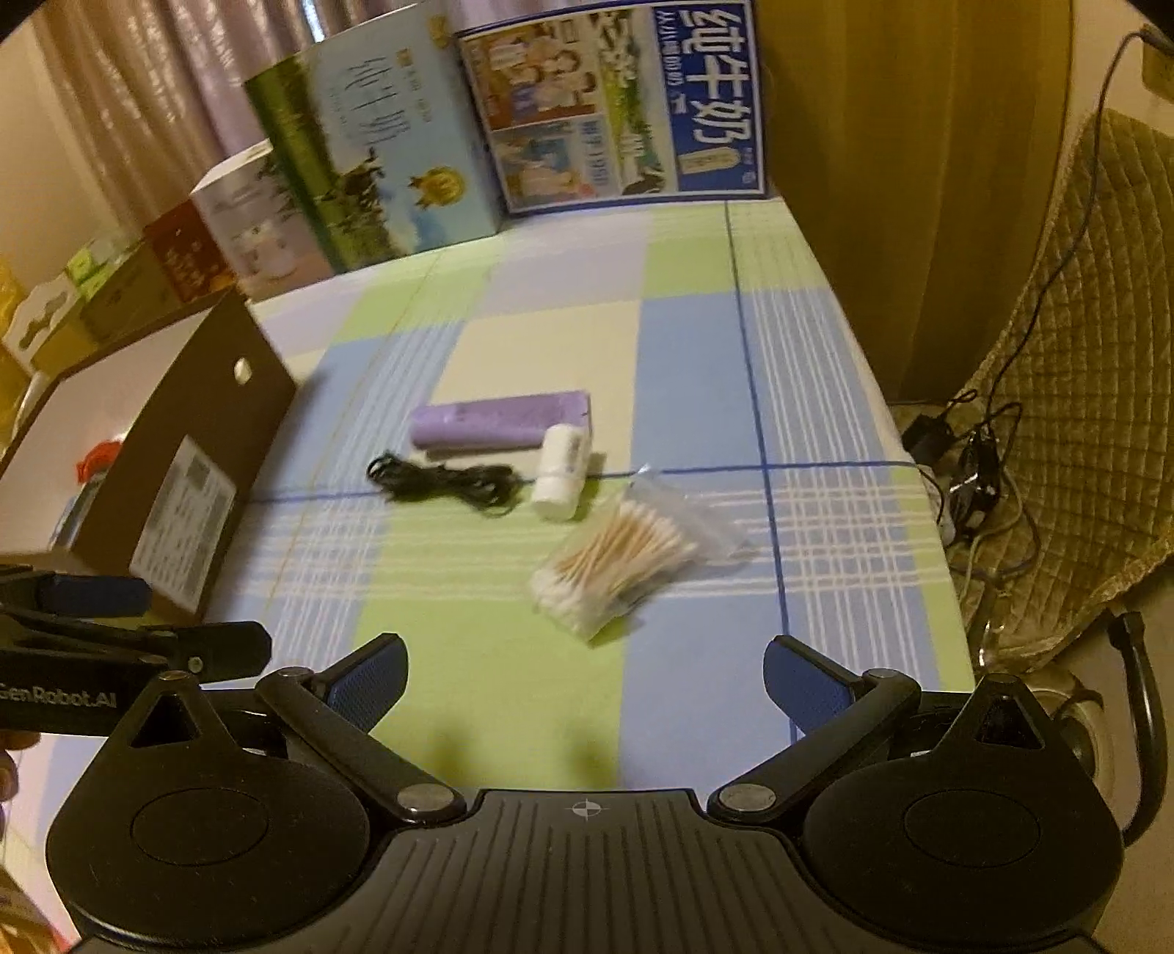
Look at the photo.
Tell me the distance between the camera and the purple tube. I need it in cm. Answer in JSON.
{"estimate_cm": 32.3}
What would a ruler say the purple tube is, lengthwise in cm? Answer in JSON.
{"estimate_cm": 11.1}
